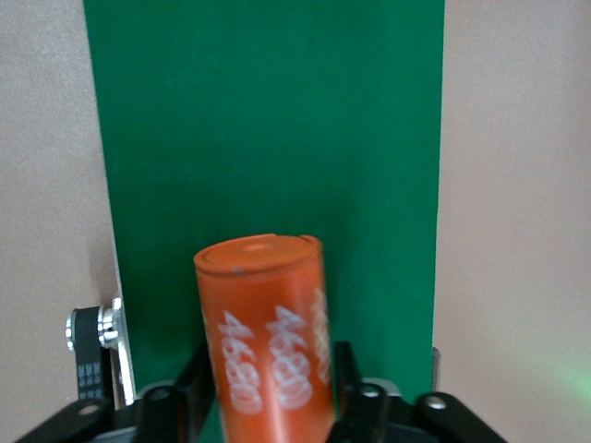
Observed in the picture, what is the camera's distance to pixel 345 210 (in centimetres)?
16.2

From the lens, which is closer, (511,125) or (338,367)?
(338,367)

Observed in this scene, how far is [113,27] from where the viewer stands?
0.396 ft

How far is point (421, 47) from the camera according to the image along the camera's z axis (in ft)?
0.527

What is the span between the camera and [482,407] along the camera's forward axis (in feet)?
1.046

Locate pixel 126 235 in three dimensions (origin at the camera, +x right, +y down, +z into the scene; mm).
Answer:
(-64, 4, 133)

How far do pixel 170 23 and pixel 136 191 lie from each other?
61 millimetres

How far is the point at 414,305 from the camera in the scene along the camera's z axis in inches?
7.22

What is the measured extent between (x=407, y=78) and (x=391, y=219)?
0.064 m

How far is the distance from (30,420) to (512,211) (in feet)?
1.180

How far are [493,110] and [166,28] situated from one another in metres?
0.247

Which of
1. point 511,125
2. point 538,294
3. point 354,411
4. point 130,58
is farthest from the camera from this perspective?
point 538,294

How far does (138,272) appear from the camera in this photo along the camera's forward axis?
13.6cm

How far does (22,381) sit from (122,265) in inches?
4.76

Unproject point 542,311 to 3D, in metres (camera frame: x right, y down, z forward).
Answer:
(0.225, 0.079, 0.327)

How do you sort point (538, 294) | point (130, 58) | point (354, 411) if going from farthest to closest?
point (538, 294), point (130, 58), point (354, 411)

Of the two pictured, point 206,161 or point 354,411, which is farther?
point 206,161

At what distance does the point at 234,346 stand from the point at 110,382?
0.089 metres

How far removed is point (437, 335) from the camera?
0.939 feet

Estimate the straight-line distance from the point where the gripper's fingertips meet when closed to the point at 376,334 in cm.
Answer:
5.2

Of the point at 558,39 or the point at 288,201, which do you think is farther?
the point at 558,39

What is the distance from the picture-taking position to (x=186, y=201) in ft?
0.453

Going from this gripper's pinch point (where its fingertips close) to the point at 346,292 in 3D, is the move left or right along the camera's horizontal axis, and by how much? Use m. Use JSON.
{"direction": "right", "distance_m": 0.033}

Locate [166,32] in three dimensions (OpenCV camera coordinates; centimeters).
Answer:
(-4.7, -6.9, 12.7)

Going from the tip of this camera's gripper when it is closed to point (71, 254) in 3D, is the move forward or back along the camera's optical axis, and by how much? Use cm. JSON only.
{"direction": "forward", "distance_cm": 2.5}

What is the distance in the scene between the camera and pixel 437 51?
16.4 centimetres

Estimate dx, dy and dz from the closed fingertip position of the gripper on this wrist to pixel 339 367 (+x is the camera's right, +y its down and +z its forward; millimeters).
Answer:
(26, -9, -30)
